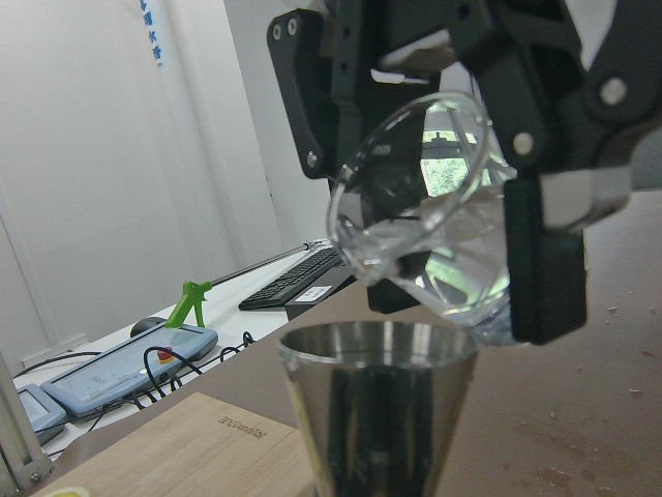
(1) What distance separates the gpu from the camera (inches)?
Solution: Not found
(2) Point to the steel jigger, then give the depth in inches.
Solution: (377, 399), 4.4in
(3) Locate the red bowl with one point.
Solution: Not visible
